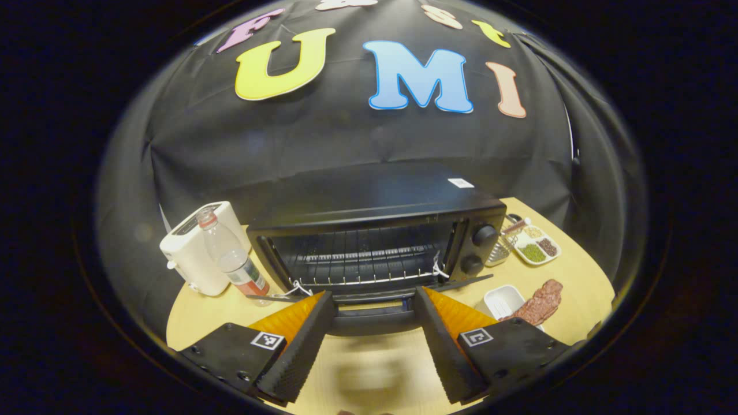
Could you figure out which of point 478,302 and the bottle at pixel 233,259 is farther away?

The more distant is point 478,302.

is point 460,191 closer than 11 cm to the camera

No.

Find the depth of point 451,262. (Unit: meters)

Looks like 0.246 m.

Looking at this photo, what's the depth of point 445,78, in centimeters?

Roughly 40.5 cm from the viewpoint.

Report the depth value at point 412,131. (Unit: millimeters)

Roughly 487 mm from the viewpoint.

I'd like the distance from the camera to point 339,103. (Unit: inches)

Point 339,103 sits about 17.0 in away.

